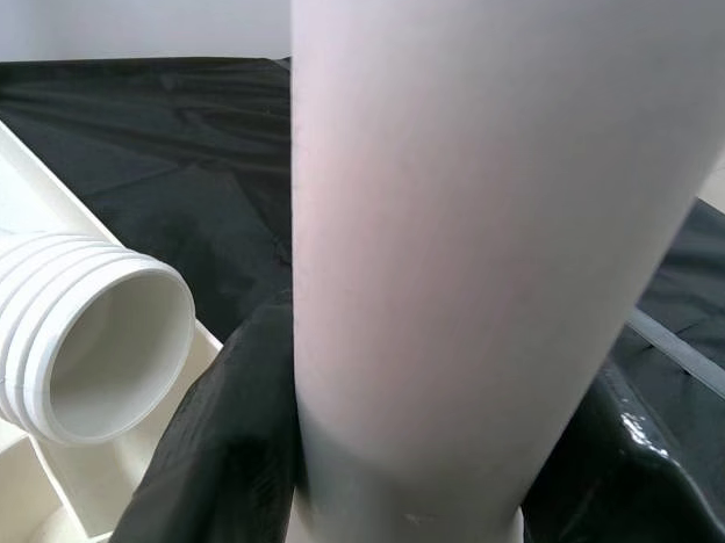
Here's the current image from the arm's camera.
From where the picture was taken, the surface at column 423, row 528 is about 61 millimetres away.
In the real scene, the surface at column 422, row 127 and the surface at column 423, row 528 are separated by 51 millimetres, point to point.
The distance from the camera to the surface at column 422, row 127 is 47 millimetres.
Between the surface at column 415, row 473 and the surface at column 199, row 229, the nearer to the camera turns out to be the surface at column 415, row 473.
